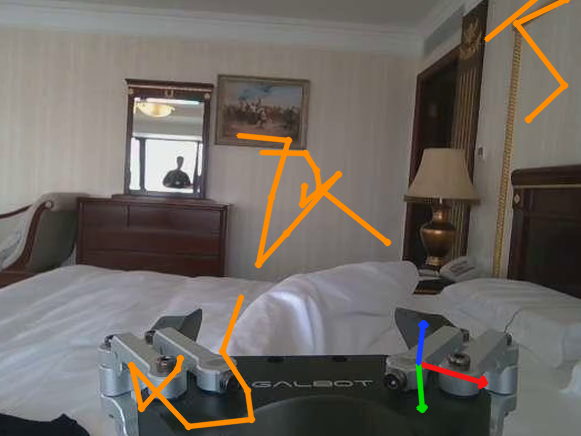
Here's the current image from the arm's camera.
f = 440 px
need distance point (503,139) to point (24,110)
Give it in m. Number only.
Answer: 3.70
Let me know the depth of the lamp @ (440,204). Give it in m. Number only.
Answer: 2.65
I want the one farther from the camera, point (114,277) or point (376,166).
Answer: point (376,166)
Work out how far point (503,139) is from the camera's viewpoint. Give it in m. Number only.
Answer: 2.41
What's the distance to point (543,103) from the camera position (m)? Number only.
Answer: 2.10
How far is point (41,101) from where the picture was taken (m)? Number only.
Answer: 3.67
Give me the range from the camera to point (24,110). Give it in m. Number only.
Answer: 3.67
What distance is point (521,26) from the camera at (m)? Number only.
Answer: 2.31
